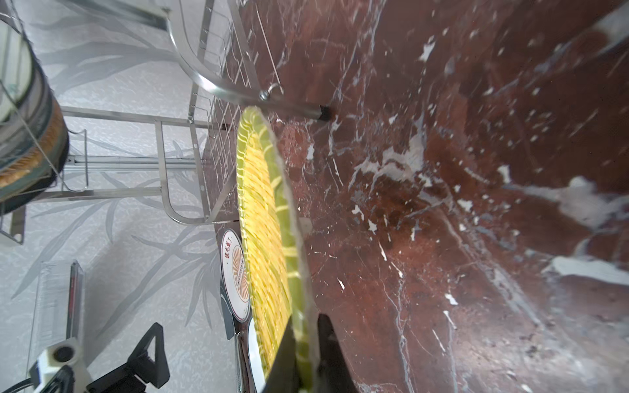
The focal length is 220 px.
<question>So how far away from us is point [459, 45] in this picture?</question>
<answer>about 15.2 centimeters</answer>
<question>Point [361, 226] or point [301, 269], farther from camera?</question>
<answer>point [361, 226]</answer>
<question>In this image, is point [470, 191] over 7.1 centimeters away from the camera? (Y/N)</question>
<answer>Y</answer>
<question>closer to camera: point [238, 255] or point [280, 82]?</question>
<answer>point [280, 82]</answer>
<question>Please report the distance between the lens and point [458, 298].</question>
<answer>about 16.2 centimeters</answer>
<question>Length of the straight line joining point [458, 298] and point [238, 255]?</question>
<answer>about 47.2 centimeters</answer>
